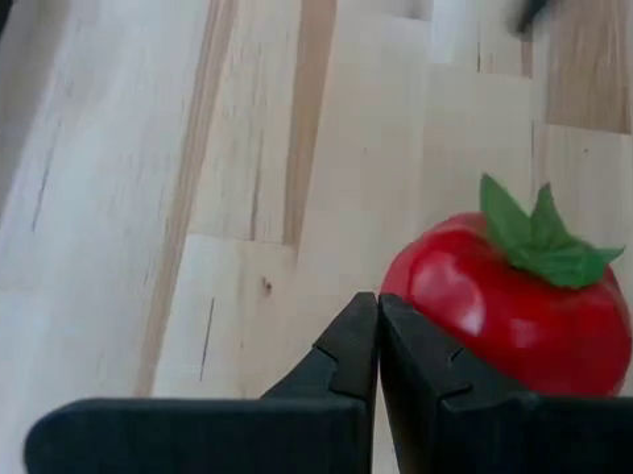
Depth to the point at <114, 299>, please. Measure in m. Answer in JSON. Answer: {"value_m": 0.161}
Depth to the point at <335, 252>, please. Measure in m. Answer in JSON. Answer: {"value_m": 0.164}
Depth to the point at <116, 296>, please. Measure in m. Answer in JSON. Answer: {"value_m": 0.161}
Depth to the point at <294, 24>, please. Measure in m. Answer in JSON. Answer: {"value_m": 0.190}
Depth to the point at <148, 111>, please. Measure in m. Answer in JSON. Answer: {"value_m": 0.180}
Depth to the point at <542, 149>, please. Measure in m. Answer in JSON. Answer: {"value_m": 0.173}
Let me check the distance from the point at <335, 252> to the point at <542, 149>. Measure in m. Answer in JSON. Answer: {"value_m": 0.098}
At what distance from the camera does the point at <265, 377> appear? Measure in m. Answer in JSON. Answer: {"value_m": 0.153}
